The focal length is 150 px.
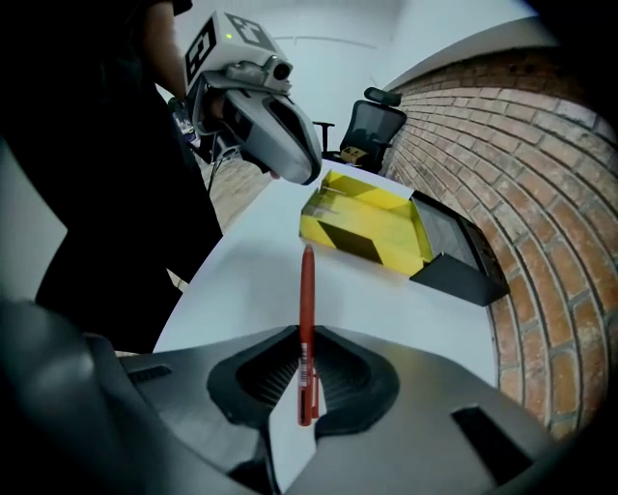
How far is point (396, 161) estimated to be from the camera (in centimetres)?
98.0

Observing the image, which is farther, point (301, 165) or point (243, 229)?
point (243, 229)

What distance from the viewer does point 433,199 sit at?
10.83 inches

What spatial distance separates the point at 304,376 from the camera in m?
0.093

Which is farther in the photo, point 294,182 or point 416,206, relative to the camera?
point 416,206

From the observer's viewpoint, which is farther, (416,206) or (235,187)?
(235,187)

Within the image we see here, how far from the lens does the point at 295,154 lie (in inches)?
3.89

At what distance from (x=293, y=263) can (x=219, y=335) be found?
13.9 centimetres

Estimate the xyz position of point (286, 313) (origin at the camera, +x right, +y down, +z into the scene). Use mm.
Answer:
(-28, 77, 174)

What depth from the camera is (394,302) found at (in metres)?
0.198

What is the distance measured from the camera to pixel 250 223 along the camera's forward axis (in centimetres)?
25.5

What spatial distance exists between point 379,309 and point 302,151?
213mm

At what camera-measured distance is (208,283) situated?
18.0 cm

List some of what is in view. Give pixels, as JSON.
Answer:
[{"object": "red pen", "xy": [307, 290]}]

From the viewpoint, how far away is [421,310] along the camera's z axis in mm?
193

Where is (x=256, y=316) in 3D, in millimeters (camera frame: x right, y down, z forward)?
(-64, 79, 167)

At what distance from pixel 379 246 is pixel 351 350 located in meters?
0.173

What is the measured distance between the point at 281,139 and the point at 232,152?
0.095 m
